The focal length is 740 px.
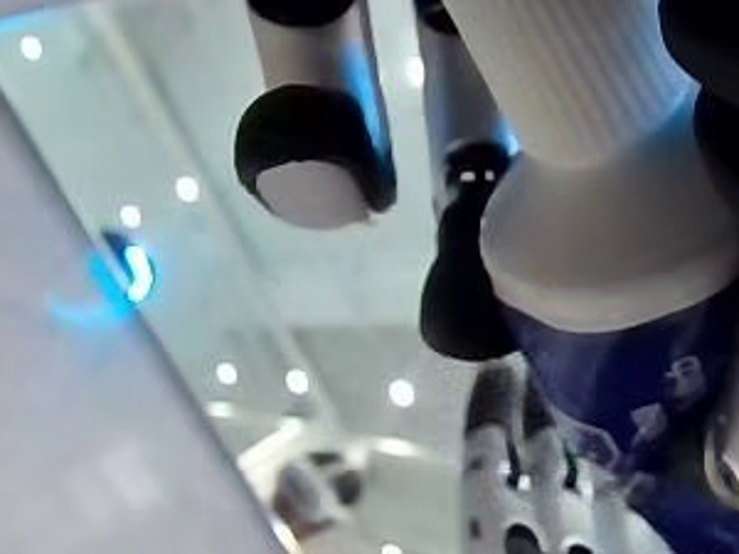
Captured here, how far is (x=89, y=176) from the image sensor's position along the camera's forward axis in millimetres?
516

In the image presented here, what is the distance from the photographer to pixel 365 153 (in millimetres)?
132

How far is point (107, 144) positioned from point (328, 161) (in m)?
0.427

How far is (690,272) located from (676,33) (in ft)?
0.099

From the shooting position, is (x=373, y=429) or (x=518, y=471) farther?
(x=373, y=429)

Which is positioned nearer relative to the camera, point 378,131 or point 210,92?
point 378,131

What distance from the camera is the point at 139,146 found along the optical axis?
0.531 meters

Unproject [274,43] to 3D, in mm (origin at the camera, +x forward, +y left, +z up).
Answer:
(128, 14, 37)

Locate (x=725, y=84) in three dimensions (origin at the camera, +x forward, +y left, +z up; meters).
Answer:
(0.064, -0.032, 0.018)

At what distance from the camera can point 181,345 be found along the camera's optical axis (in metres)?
0.534

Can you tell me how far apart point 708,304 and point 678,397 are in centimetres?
1.6

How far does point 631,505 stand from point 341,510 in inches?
19.01

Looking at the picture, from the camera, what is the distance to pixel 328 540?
0.574 metres

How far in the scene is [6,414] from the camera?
48.6 cm

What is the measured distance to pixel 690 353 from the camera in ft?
0.297

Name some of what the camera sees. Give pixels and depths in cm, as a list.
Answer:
- white cap (582, 65): 8.7 cm

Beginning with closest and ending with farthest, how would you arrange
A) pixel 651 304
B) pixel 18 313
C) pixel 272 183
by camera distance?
pixel 651 304, pixel 272 183, pixel 18 313

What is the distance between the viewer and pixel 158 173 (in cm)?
53.6
